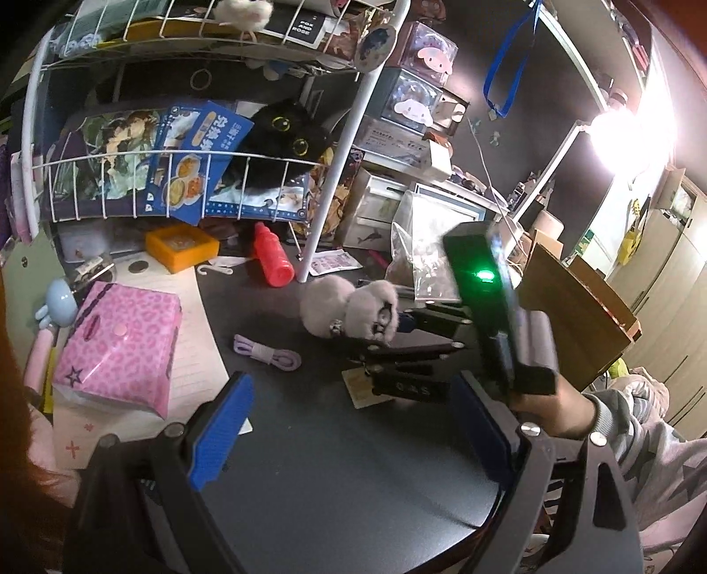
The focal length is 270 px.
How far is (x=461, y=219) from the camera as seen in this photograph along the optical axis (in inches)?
16.58

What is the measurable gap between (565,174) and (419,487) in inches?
35.58

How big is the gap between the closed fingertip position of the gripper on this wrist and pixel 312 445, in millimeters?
97

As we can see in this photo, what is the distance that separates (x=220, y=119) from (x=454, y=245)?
0.23 meters

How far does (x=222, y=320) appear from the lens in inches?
9.44

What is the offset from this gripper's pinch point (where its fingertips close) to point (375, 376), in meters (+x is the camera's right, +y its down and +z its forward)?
(0.016, 0.018, 0.046)

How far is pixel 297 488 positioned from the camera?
15.2 centimetres

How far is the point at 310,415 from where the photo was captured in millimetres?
201

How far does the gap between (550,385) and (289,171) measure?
0.922ft

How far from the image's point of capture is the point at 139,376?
135 millimetres

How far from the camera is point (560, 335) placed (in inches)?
9.09

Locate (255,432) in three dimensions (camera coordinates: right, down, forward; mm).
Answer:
(-72, 99, 174)

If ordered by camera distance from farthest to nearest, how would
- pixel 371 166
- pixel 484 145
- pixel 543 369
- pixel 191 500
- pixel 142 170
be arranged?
pixel 484 145 → pixel 371 166 → pixel 142 170 → pixel 543 369 → pixel 191 500

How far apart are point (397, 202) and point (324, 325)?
0.829 feet

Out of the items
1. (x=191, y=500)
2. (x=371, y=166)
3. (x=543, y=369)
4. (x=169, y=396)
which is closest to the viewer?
(x=191, y=500)

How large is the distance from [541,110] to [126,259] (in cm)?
96.0

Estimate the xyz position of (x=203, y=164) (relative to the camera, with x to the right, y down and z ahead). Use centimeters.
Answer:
(-13.7, -12.4, 19.9)

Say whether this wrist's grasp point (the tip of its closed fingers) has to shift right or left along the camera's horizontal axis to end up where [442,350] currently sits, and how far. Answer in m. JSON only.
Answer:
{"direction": "right", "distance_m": 0.064}

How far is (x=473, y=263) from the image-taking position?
13.3 centimetres

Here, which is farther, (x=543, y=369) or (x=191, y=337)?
(x=191, y=337)

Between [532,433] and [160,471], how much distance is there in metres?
0.11

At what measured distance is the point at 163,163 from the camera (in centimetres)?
18.6

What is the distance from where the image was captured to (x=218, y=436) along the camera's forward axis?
7.5 centimetres

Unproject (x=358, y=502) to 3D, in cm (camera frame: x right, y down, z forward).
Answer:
(0.4, 14.9, 15.7)

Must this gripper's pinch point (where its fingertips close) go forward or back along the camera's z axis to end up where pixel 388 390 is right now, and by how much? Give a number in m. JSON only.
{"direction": "forward", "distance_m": 0.043}

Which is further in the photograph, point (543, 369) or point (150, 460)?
point (543, 369)

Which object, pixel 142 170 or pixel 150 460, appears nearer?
pixel 150 460
